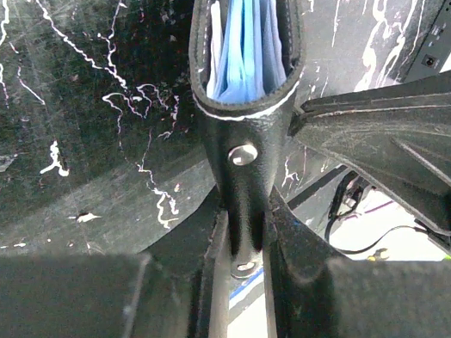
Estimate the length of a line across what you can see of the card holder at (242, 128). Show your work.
Real size: about 2.1 cm
Edges: (198, 112), (292, 111)
Size in pixels = sqrt((292 - 198)^2 + (112 - 111)^2) = 94 px
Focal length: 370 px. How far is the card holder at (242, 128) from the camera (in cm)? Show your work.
Depth = focal length * real size / size in pixels = 370 * 2.1 / 94 = 8.3 cm
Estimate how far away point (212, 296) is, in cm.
7.3
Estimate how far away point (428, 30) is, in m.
0.323
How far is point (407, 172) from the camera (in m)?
0.151
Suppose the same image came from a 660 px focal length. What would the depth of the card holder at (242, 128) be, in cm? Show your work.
Depth = focal length * real size / size in pixels = 660 * 2.1 / 94 = 14.7 cm
